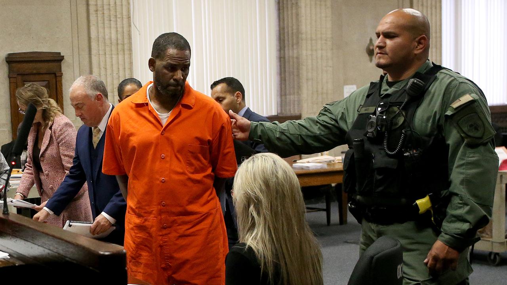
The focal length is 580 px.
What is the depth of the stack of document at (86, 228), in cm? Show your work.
Edges: (64, 225), (110, 233)
Real size ~ 23.3 cm
Size in pixels = sqrt((110 - 64)**2 + (233 - 225)**2) = 47 px
Distance from the camera = focal length * real size / size in pixels = 580 * 23.3 / 47 = 287.5 cm
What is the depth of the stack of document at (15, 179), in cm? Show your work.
Edges: (17, 169), (11, 188)
Real size ~ 18.3 cm
Size in pixels = sqrt((17 - 11)**2 + (188 - 169)**2) = 20 px
Distance from the camera = focal length * real size / size in pixels = 580 * 18.3 / 20 = 530.7 cm
